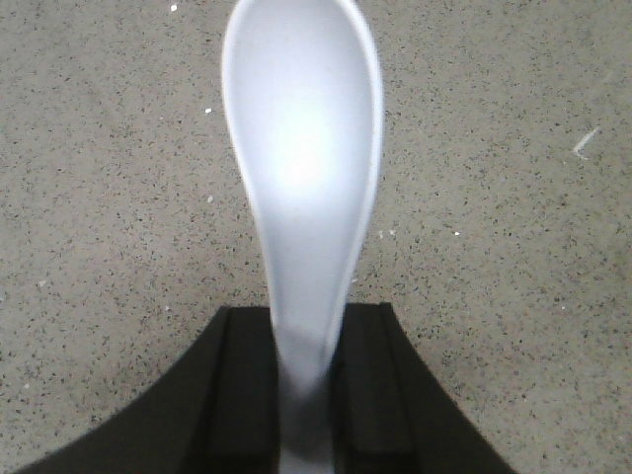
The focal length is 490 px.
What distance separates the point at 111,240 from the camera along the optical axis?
0.339 metres

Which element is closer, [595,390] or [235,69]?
[235,69]

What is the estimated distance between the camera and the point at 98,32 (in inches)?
16.11

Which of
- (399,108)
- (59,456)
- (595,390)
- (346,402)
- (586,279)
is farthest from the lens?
(399,108)

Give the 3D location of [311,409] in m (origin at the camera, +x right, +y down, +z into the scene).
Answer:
(0.001, 0.040, 0.103)

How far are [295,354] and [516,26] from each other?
1.329ft

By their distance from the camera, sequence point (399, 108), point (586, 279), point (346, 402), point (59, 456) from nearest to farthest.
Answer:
point (59, 456) < point (346, 402) < point (586, 279) < point (399, 108)

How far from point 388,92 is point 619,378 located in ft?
0.825

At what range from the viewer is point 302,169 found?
0.361 ft

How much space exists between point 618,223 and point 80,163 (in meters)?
0.387

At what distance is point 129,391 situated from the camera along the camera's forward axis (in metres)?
0.302

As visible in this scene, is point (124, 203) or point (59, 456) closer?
point (59, 456)

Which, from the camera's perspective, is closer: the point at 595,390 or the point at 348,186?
the point at 348,186

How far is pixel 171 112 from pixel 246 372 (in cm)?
32.4

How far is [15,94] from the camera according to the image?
38.5 cm

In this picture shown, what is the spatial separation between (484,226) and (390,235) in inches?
2.60

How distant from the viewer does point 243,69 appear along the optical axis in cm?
10.3

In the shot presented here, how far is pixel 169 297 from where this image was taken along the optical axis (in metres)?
0.324

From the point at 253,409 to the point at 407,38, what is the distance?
385 mm

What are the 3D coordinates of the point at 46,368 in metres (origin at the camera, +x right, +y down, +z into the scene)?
(-0.161, 0.095, 0.307)

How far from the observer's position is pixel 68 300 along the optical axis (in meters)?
0.323

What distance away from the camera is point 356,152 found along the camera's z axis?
0.103 meters

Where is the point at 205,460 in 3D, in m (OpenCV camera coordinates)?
(-0.014, 0.034, 0.069)
